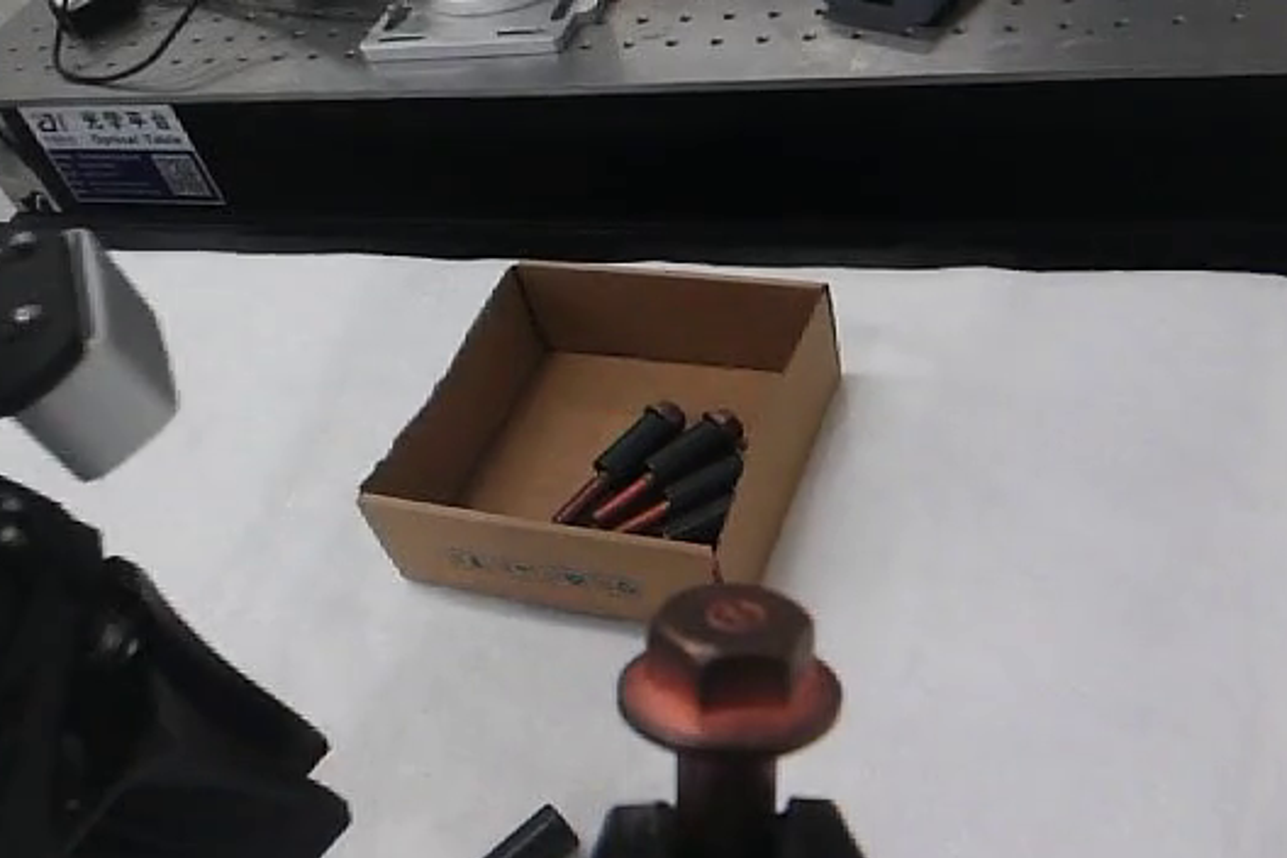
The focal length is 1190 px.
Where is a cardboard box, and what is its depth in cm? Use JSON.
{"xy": [571, 347], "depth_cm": 56.6}
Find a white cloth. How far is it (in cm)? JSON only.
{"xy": [1134, 537], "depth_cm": 44.7}
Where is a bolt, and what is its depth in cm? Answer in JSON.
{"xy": [730, 688], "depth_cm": 9.7}
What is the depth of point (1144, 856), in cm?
37.0
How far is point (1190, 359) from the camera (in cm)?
49.7
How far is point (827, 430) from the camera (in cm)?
50.9
